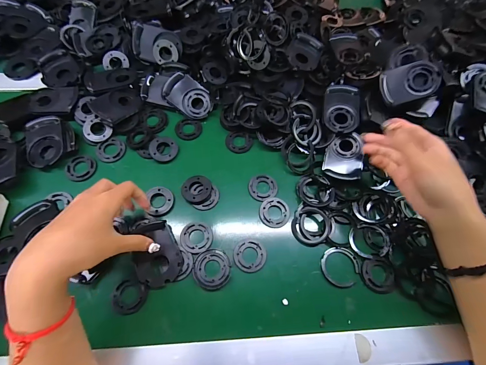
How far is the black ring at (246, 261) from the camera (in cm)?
35.0
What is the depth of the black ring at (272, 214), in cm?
37.9
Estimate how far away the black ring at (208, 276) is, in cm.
34.0
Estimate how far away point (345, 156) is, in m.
0.40
